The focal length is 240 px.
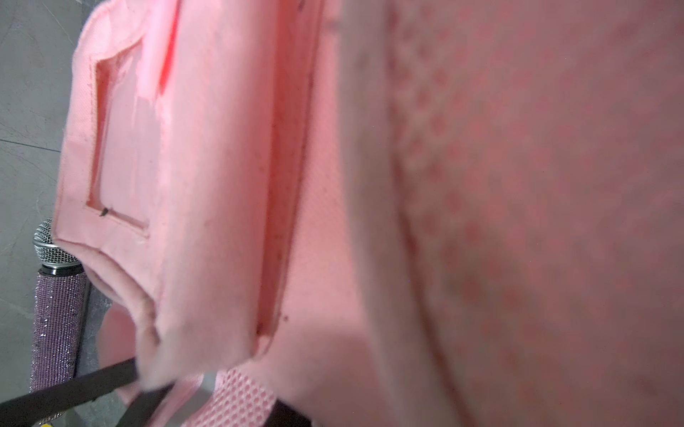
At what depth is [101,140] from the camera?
0.115m

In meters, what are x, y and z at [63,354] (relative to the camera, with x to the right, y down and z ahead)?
(-0.326, 0.160, 0.291)

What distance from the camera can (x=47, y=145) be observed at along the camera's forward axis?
1.235ft

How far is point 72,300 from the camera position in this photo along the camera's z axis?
28.3 cm

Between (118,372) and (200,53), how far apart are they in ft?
0.467

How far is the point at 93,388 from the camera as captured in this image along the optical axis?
0.109 m

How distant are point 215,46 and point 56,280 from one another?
373 mm

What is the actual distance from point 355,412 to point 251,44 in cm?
8.7

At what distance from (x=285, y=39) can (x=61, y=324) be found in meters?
0.414

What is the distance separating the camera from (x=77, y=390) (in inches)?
4.18

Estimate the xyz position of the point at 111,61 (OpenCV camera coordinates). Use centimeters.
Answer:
(-9.8, -6.4, 10.7)

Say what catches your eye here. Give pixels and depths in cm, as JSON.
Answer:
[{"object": "purple rhinestone-covered microphone", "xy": [55, 314], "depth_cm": 27.6}]

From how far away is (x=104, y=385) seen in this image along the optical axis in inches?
4.37

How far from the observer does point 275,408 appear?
0.228ft

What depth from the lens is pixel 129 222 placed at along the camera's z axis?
8.6 centimetres
